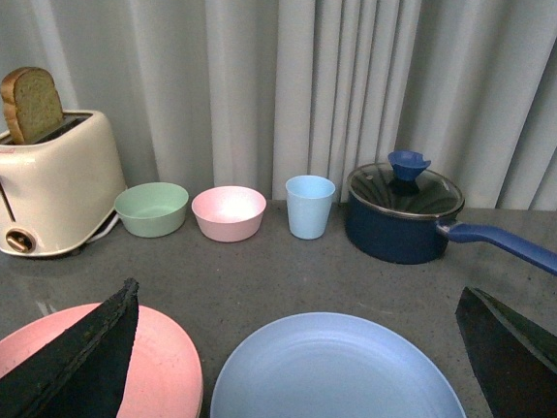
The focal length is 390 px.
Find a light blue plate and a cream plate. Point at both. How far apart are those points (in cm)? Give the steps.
Light blue plate: pixel (335, 381), depth ≈ 38.7 cm
Cream plate: pixel (196, 412), depth ≈ 33.3 cm
Gap in the image plane ≈ 13.1 cm
Depth gap = 38.7 - 33.3 = 5.4 cm
Straight-line distance = √(gap in the image plane² + depth gap²) = √(13.1² + 5.4²) = 14.2 cm
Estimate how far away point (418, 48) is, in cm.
59.5
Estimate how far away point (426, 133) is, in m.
0.661
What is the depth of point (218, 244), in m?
0.603
